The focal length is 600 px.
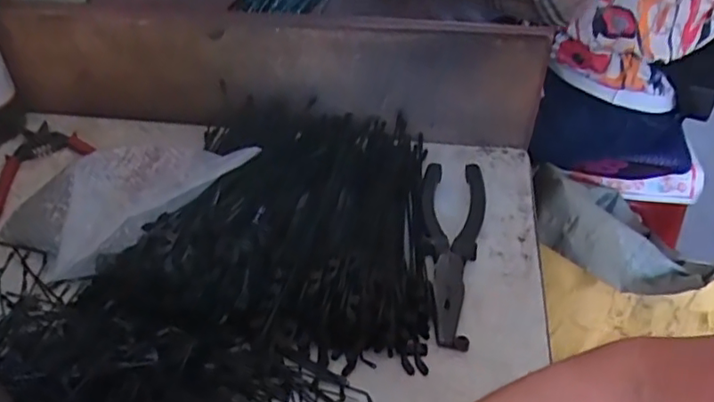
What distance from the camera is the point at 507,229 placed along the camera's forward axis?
0.493 meters

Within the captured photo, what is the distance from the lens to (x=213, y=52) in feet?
1.837

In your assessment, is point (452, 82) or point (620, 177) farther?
point (620, 177)

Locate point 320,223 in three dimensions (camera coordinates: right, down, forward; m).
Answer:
(-0.029, 0.018, 0.467)

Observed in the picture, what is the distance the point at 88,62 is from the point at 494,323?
45.9cm

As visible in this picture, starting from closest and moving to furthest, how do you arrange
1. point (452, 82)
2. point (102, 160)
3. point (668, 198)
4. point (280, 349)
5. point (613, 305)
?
1. point (280, 349)
2. point (102, 160)
3. point (452, 82)
4. point (613, 305)
5. point (668, 198)

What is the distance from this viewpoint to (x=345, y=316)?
1.304 ft

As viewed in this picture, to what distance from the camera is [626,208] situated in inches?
39.72

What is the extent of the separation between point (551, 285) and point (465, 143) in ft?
0.949

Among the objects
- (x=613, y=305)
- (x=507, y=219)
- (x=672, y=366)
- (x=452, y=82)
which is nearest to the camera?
(x=672, y=366)

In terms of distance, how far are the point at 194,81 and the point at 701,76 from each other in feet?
2.393

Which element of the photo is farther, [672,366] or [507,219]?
[507,219]

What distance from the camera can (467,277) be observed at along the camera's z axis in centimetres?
44.5

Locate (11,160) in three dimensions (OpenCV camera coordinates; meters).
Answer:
(-0.324, -0.038, 0.560)

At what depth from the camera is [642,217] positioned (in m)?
1.021

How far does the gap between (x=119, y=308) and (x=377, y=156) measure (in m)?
0.259

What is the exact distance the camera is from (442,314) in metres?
0.416

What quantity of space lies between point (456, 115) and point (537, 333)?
9.25 inches

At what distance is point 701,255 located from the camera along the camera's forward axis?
6.569ft

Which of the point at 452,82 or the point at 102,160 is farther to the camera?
the point at 452,82

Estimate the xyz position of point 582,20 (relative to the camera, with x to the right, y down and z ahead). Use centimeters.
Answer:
(30.1, -24.0, 79.7)

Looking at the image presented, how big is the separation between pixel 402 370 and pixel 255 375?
0.094 meters

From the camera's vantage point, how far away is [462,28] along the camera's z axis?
53.0 cm
